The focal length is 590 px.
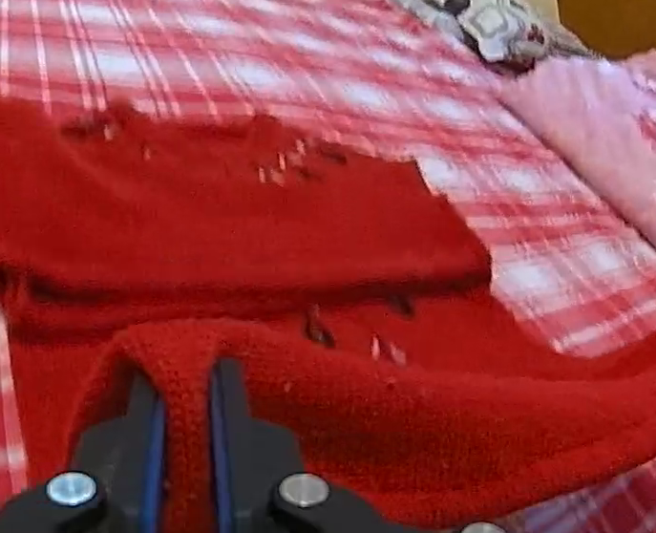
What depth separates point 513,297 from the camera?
489 mm

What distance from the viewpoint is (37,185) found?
29.9 cm

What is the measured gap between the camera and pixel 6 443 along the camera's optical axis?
0.710 feet

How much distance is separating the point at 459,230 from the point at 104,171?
0.923ft

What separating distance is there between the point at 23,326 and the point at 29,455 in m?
0.066

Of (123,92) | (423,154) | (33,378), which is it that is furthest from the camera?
(423,154)

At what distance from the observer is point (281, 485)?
0.078 metres

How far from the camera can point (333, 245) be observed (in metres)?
0.408

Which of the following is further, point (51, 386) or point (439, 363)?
point (439, 363)

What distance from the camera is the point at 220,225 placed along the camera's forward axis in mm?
374

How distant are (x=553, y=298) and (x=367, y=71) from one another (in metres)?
0.450

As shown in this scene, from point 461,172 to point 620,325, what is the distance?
253 millimetres

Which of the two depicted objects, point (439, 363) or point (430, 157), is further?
point (430, 157)

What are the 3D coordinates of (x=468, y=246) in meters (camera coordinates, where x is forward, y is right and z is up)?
(0.460, 0.113, 0.014)

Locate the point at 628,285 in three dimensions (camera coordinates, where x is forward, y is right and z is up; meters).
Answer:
(0.592, 0.340, -0.025)

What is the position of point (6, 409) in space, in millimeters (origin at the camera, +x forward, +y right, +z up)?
(228, -141, -67)

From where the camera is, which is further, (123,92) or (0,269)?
(123,92)

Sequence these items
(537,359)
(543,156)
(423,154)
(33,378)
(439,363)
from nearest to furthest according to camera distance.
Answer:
(33,378) → (439,363) → (537,359) → (423,154) → (543,156)

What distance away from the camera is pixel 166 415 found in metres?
0.098

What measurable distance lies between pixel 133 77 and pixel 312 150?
187 mm

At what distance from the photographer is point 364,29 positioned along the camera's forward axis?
103.7cm

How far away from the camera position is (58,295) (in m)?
0.271

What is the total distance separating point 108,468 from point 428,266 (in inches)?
14.32
